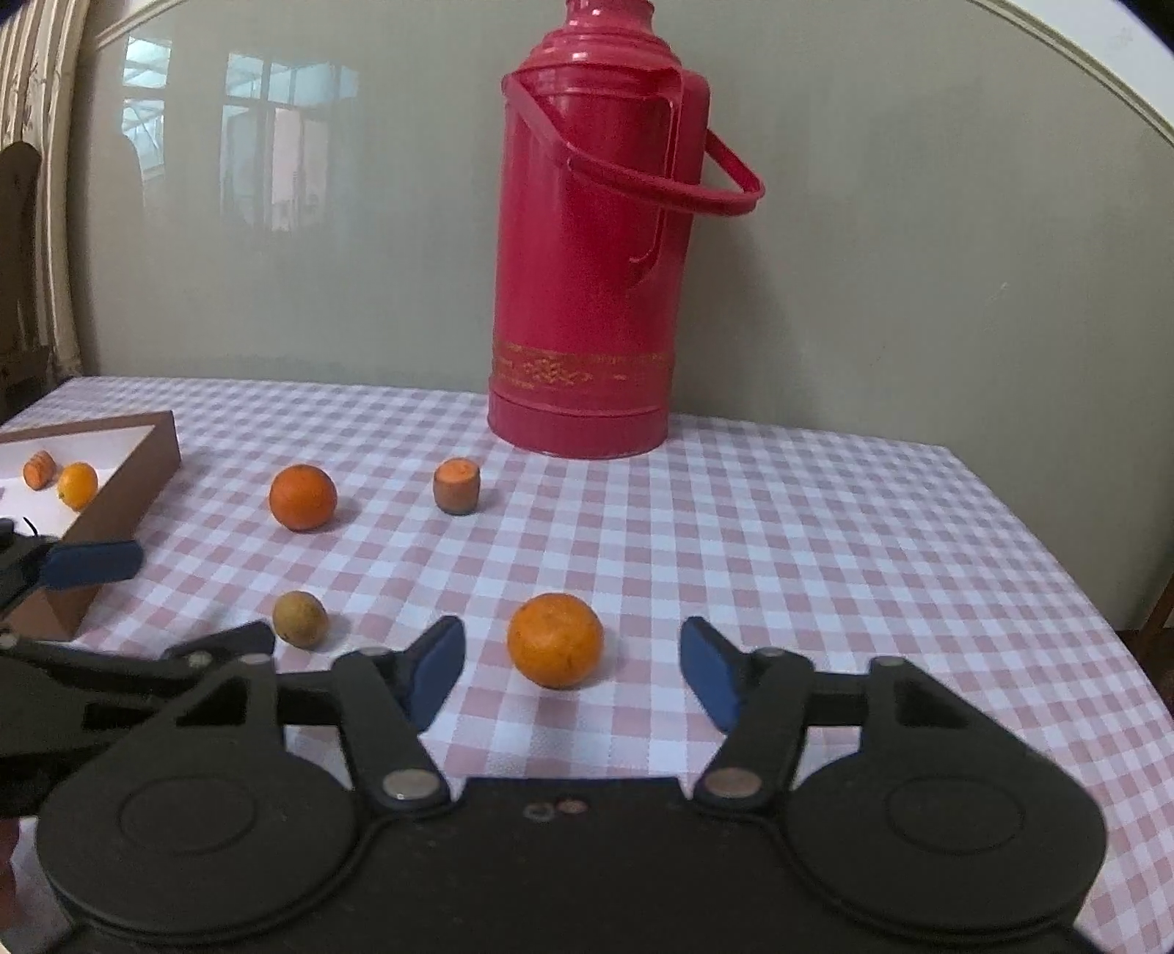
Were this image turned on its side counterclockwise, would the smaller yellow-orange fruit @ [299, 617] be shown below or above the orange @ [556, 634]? Below.
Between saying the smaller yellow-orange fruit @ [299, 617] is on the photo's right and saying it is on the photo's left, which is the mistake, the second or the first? The first.
